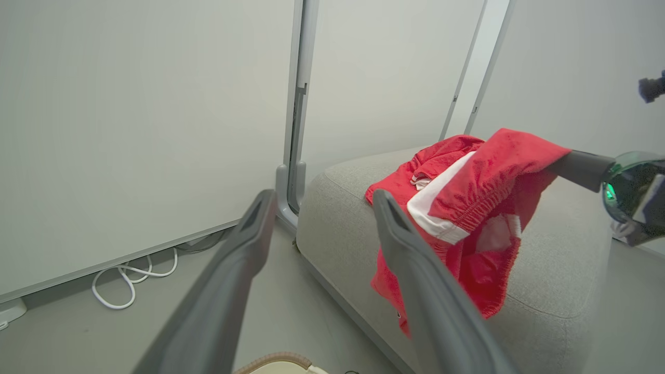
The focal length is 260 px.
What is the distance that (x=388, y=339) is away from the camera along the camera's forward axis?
45.8cm

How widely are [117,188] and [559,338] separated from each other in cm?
81.3

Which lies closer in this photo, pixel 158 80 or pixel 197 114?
pixel 158 80

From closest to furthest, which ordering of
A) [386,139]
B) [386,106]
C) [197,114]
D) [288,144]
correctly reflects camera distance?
[197,114] → [288,144] → [386,106] → [386,139]

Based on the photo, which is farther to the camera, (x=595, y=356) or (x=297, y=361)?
(x=595, y=356)

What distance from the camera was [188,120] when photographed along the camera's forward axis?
0.591 m

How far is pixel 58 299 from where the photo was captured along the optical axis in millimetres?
560

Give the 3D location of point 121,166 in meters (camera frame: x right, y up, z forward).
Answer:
(-0.454, 0.026, 0.535)

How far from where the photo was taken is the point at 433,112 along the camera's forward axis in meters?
1.363

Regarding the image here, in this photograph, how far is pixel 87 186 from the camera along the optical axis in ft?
1.661

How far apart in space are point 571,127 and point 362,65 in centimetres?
96.5

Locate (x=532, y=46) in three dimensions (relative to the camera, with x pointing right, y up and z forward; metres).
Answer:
(0.911, 0.600, 1.111)

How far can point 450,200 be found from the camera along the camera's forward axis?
0.650 feet

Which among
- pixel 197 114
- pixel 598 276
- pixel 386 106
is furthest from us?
pixel 386 106

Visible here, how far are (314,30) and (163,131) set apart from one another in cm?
47.9

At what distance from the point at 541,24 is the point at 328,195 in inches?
50.32

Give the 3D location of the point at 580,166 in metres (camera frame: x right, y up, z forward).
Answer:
(0.187, 0.009, 0.182)

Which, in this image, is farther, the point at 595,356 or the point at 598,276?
the point at 595,356

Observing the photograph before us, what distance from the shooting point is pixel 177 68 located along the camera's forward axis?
1.757 ft

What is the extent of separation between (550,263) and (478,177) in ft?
0.978

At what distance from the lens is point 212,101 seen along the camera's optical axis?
610mm

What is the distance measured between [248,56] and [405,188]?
1.623 feet

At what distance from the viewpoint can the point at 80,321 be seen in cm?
52.5
